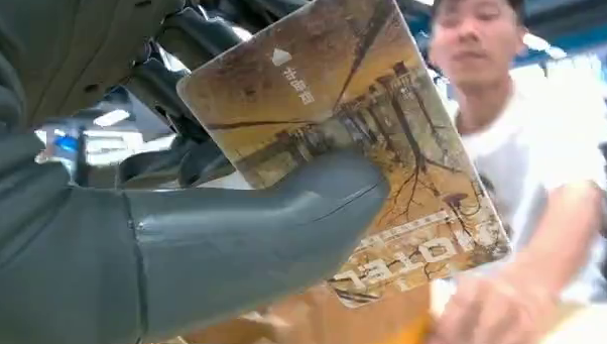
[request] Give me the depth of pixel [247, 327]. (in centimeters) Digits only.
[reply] 22.2
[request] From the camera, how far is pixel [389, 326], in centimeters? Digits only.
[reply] 26.7
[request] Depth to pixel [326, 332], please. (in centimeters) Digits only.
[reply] 23.6
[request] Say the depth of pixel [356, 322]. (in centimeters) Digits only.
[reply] 25.0
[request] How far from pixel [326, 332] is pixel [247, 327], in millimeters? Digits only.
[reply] 44
